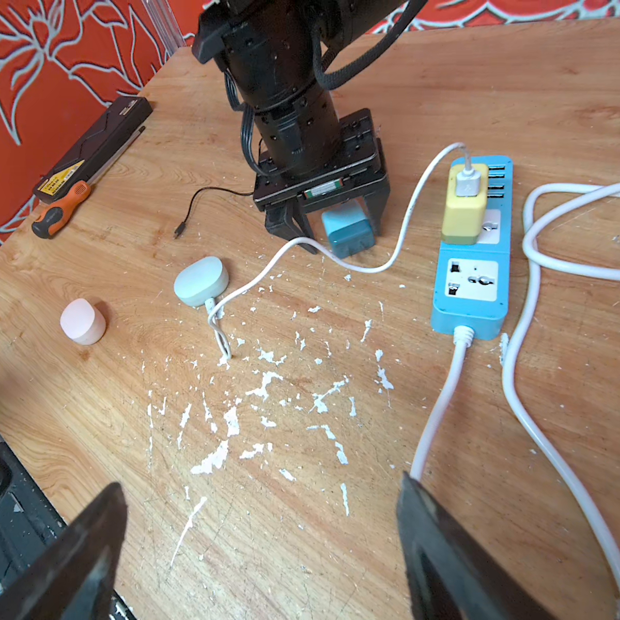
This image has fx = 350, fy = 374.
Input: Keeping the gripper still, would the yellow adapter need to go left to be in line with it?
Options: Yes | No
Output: Yes
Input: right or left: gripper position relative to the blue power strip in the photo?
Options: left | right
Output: left
